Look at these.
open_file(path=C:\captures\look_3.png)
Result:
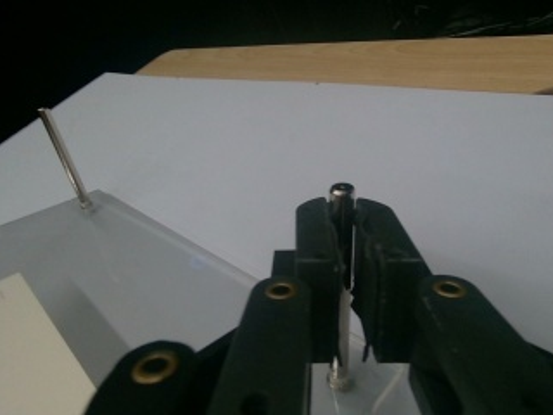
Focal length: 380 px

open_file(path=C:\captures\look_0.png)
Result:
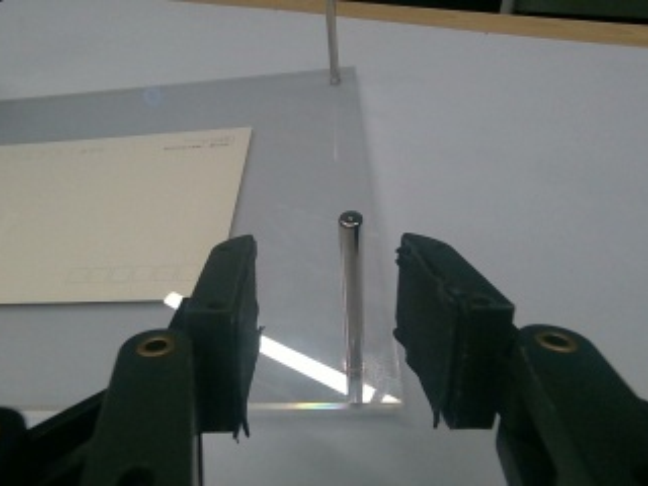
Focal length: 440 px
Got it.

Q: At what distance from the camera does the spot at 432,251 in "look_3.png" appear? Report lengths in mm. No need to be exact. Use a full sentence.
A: The spot at 432,251 in "look_3.png" is at a depth of 143 mm.
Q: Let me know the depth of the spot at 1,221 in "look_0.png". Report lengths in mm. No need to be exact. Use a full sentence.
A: Along the camera's viewing axis, the spot at 1,221 in "look_0.png" is 222 mm out.
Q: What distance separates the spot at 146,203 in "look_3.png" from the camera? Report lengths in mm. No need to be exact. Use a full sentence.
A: The camera is separated from the spot at 146,203 in "look_3.png" by 254 mm.
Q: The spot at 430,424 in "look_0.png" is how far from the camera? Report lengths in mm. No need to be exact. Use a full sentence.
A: The depth of the spot at 430,424 in "look_0.png" is 142 mm.
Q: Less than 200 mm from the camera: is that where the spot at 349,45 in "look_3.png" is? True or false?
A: false
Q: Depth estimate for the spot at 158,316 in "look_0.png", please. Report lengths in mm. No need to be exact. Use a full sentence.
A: Relative to the camera, the spot at 158,316 in "look_0.png" sits at a depth of 175 mm.
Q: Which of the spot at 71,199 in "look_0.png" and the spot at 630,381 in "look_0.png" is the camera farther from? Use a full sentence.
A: Ranking the spot at 71,199 in "look_0.png" and the spot at 630,381 in "look_0.png" by depth, the farther comes out as the spot at 71,199 in "look_0.png".
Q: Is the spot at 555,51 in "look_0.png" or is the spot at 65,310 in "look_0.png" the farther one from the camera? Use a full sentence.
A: Of the spot at 555,51 in "look_0.png" and the spot at 65,310 in "look_0.png", the one sitting further away is the spot at 555,51 in "look_0.png".
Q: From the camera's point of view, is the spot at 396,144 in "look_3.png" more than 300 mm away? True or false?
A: false
